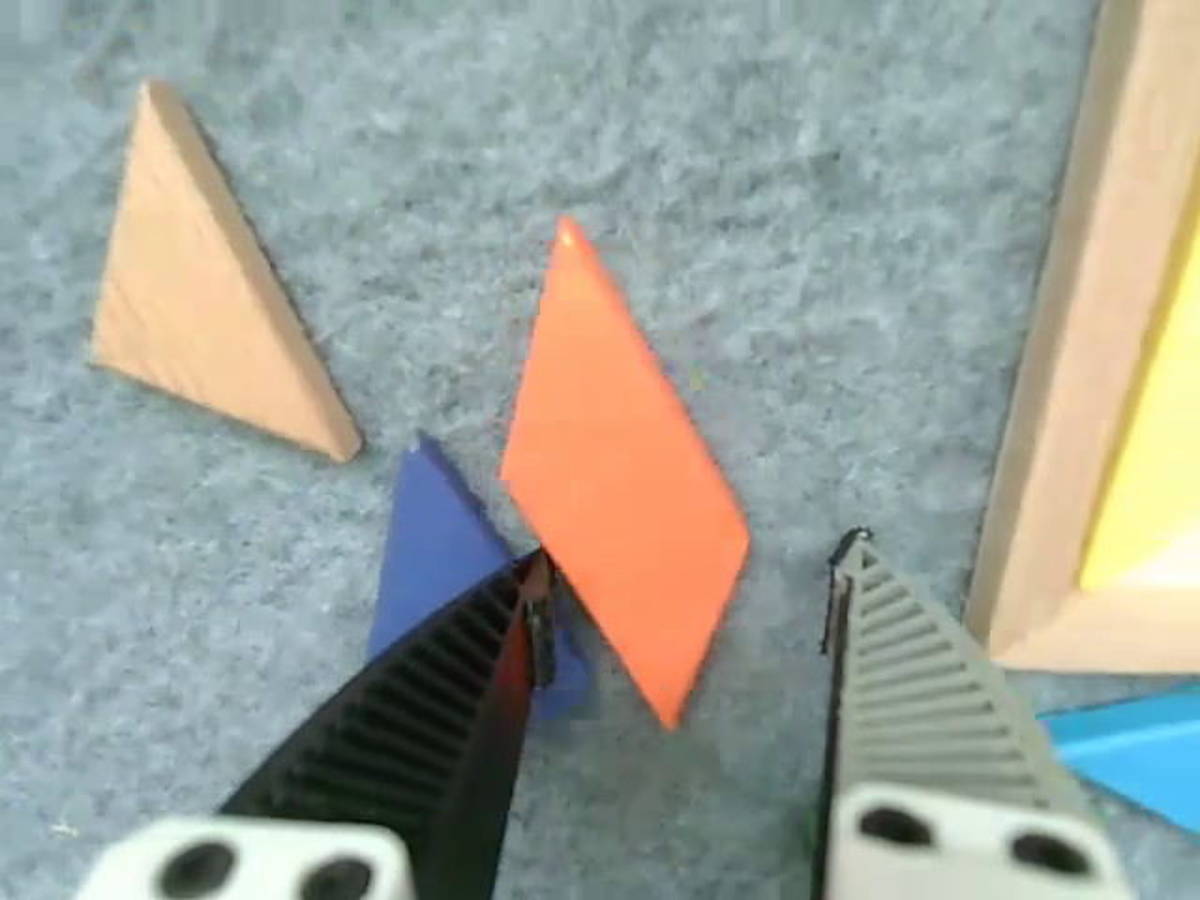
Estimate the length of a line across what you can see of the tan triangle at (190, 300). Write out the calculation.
Real size ≈ 2.4 cm
Endpoints: (92, 353), (266, 261)
Size in pixels = √((266 - 92)² + (353 - 261)²) = 197 px
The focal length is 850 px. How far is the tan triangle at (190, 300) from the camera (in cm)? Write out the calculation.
Depth = focal length · real size / size in pixels = 850 · 2.4 / 197 = 10.4 cm
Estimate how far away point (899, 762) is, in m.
0.082
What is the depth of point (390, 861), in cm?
7.0
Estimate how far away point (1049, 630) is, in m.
0.118
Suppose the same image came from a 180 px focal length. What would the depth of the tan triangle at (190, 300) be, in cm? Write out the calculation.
Depth = focal length · real size / size in pixels = 180 · 2.4 / 197 = 2.2 cm
